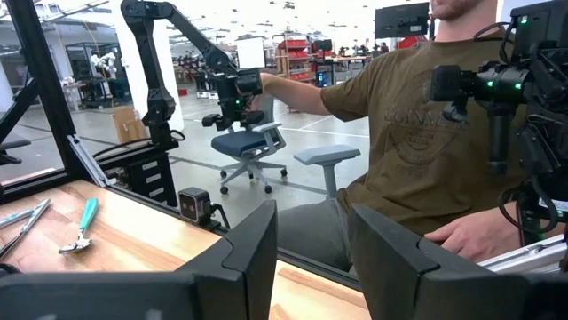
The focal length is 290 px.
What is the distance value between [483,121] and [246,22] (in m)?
4.410

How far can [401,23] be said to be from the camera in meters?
2.989

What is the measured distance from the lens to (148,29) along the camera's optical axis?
714 millimetres

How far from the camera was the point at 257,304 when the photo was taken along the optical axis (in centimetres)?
7.2

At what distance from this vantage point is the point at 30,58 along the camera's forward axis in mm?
581

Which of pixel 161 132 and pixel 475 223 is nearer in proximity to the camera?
pixel 475 223

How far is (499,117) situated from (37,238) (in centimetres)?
68.9

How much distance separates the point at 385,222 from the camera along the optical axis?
85 mm

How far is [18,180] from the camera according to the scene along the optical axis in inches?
25.35

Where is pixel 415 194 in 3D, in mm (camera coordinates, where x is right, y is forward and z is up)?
(251, 556, -61)

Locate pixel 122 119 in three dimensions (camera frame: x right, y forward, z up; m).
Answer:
(-1.982, 3.458, 0.522)

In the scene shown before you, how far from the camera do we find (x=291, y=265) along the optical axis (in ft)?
1.159

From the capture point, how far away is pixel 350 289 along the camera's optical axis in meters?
0.309

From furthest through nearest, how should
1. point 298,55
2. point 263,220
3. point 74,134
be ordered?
point 298,55 > point 74,134 > point 263,220

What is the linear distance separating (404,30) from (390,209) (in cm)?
303.9

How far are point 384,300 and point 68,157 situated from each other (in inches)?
31.22

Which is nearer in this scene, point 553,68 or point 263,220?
point 263,220

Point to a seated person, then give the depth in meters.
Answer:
(417, 124), 0.550 meters
